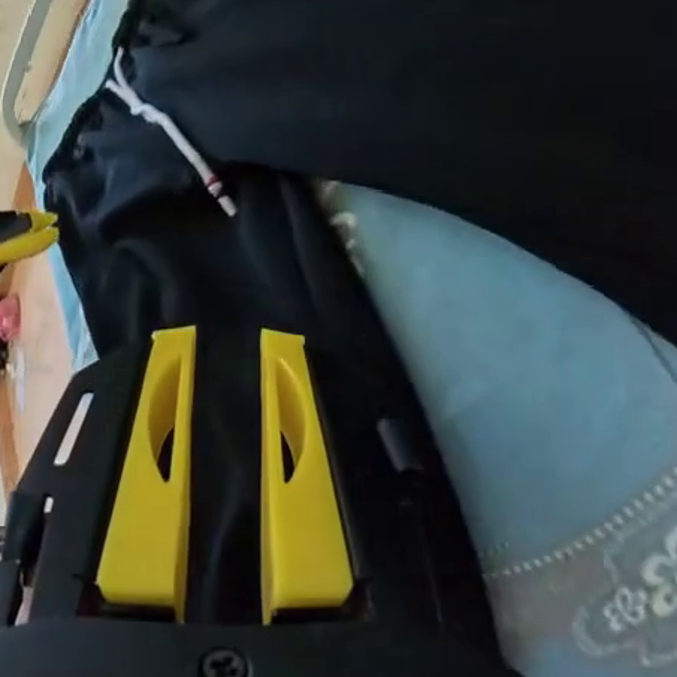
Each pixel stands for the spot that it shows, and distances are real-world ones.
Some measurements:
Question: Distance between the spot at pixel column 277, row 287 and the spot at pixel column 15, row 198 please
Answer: 316.9 cm.

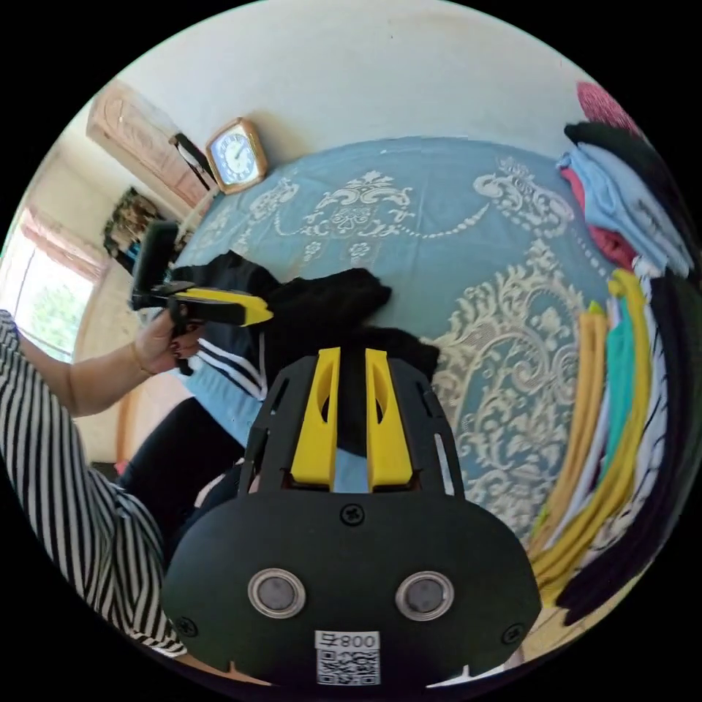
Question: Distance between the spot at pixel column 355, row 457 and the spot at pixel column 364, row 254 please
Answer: 28.6 cm.

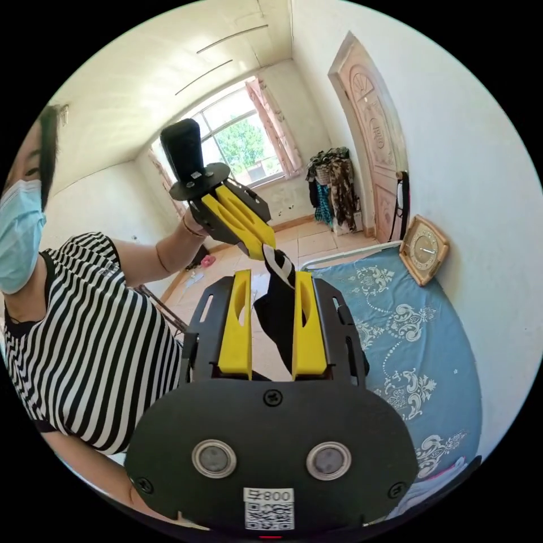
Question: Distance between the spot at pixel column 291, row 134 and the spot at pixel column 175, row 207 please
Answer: 275.4 cm.

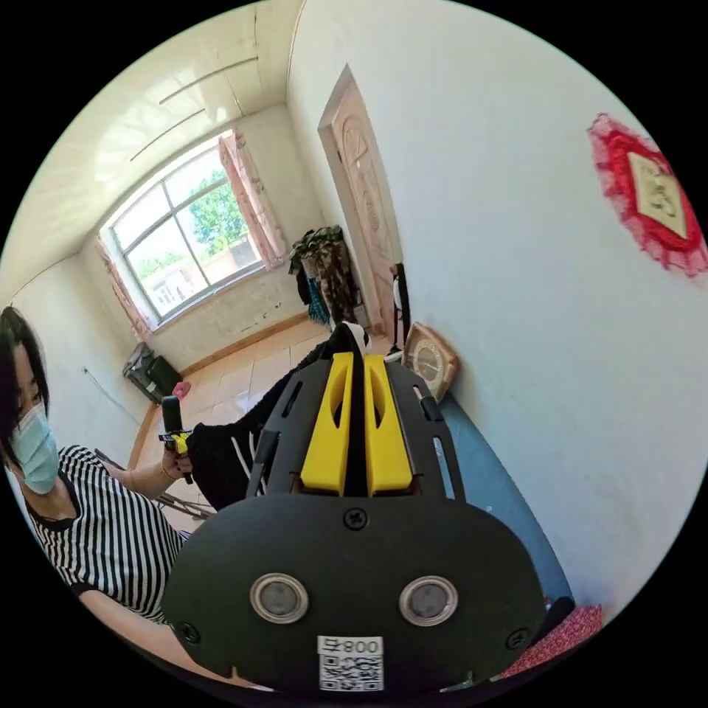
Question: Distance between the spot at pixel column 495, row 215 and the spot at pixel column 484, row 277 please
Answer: 19.2 cm.

